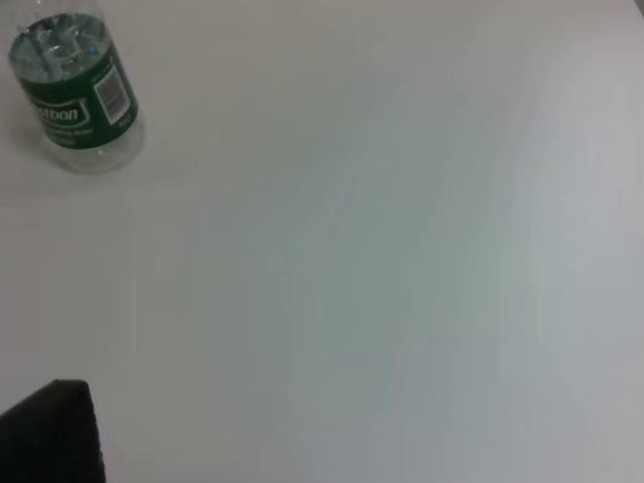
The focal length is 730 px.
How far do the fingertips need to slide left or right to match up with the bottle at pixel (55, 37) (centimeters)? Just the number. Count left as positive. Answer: 17.9
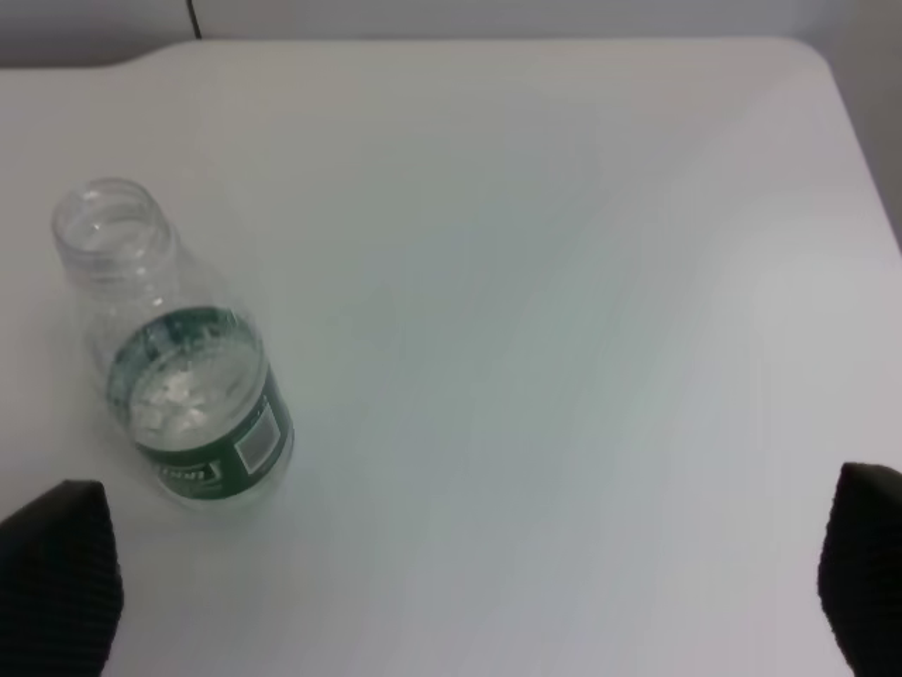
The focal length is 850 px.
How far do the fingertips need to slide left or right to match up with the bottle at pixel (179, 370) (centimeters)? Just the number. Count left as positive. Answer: 9.1
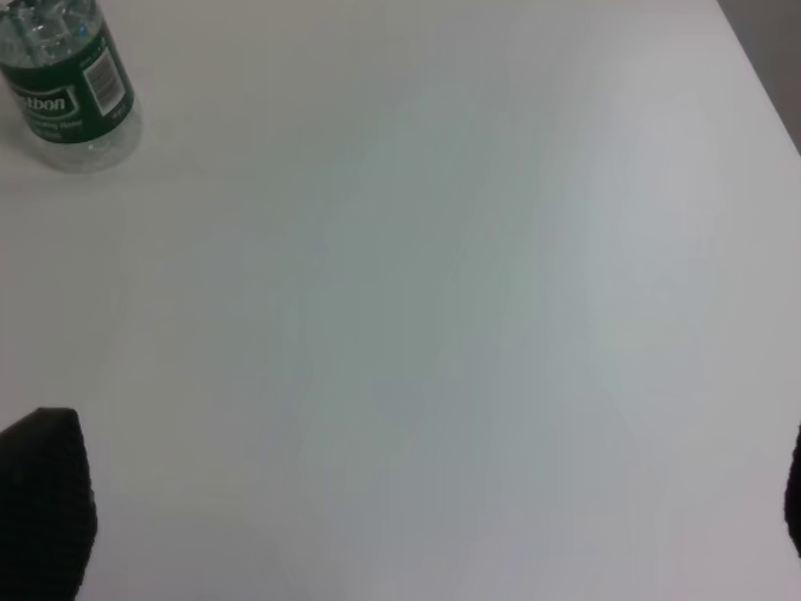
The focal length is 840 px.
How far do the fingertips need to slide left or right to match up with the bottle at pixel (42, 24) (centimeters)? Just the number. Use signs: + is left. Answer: 17.9
